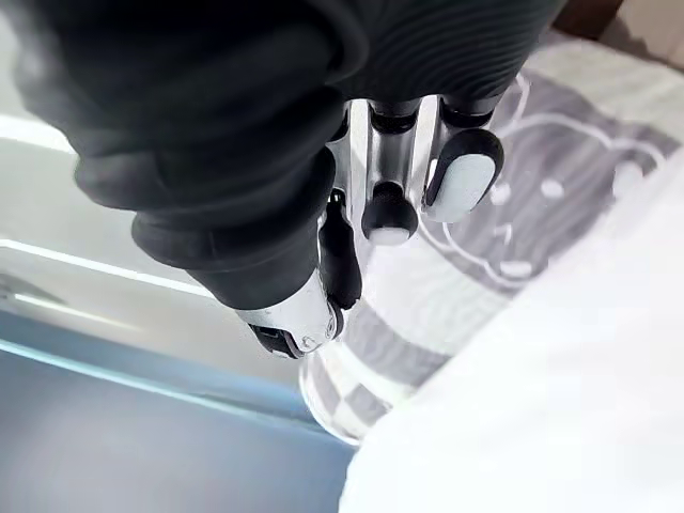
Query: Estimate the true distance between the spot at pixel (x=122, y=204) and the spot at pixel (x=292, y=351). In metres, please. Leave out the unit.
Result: 0.057
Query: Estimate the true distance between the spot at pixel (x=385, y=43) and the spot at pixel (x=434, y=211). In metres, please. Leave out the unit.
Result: 0.073
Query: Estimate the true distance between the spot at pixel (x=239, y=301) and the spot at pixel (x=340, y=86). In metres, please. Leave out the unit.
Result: 0.050
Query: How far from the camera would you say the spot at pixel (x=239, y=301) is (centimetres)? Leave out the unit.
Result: 7.3
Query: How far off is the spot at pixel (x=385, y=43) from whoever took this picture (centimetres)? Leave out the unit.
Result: 5.7
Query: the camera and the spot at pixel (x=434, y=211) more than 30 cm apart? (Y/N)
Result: N
